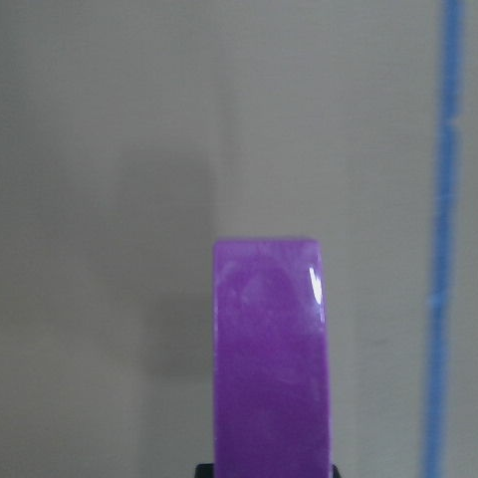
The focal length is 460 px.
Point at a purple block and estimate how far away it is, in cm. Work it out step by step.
Pixel: (270, 331)
Opposite edges: (216, 358), (327, 358)
Span in the image = 327 − 216 = 111 px
Actual span ≈ 3.0 cm
Distance from the camera = focal length × actual span / span in the image = 460 × 3.0 / 111 = 12.4 cm
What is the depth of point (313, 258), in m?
0.13
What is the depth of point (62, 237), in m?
0.21
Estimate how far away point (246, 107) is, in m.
0.20
